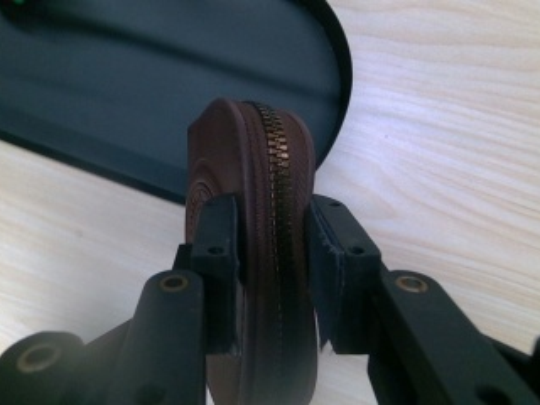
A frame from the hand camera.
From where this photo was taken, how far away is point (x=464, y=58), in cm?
24.1 cm.

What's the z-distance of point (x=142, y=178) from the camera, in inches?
9.8 in.

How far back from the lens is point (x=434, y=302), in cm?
6.7 cm.

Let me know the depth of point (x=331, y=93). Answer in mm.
241 mm.

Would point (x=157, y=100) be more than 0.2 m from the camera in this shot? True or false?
True.

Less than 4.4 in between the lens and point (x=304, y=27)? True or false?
False.

